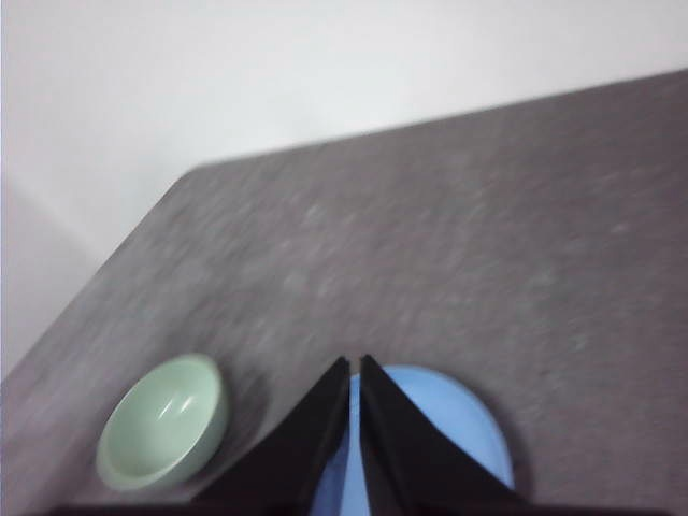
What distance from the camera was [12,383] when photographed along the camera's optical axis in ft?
2.434

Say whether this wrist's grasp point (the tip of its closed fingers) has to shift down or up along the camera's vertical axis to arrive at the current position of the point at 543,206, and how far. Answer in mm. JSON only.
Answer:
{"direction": "up", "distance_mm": 85}

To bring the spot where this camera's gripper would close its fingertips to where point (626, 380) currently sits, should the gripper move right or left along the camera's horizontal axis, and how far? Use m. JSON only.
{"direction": "right", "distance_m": 0.210}

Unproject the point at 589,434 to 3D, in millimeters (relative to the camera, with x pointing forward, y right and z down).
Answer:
(359, 175, 132)

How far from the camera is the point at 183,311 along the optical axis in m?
0.694

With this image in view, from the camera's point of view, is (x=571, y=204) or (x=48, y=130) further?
(x=48, y=130)

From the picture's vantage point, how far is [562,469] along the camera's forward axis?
350 millimetres

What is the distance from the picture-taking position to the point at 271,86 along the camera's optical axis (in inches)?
33.66

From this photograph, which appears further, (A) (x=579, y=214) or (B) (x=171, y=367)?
(B) (x=171, y=367)

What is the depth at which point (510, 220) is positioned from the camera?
0.549m

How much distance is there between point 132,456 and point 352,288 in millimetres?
299

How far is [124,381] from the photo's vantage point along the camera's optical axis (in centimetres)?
63.8

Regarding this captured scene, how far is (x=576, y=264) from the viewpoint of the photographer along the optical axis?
1.541 feet

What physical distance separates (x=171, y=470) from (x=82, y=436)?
23.7 cm

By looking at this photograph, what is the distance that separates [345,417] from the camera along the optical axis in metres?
0.105

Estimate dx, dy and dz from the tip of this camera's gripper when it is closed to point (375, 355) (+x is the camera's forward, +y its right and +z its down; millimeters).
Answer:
(369, 23, 71)

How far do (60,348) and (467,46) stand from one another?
0.759 m

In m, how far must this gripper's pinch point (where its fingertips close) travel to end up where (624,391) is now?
0.329

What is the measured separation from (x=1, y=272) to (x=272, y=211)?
945mm

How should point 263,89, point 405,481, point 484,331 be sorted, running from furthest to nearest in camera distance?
point 263,89
point 484,331
point 405,481

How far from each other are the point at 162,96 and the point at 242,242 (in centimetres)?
40.4

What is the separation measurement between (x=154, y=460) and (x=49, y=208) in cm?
115.2

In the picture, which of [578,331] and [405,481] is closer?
[405,481]

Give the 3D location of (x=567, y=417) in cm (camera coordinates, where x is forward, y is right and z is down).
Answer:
(37.4, 16.4, 12.4)

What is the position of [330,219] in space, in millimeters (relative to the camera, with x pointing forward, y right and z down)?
(704, -32, -53)

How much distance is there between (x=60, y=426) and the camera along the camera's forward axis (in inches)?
24.47

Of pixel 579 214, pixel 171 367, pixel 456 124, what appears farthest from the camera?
pixel 456 124
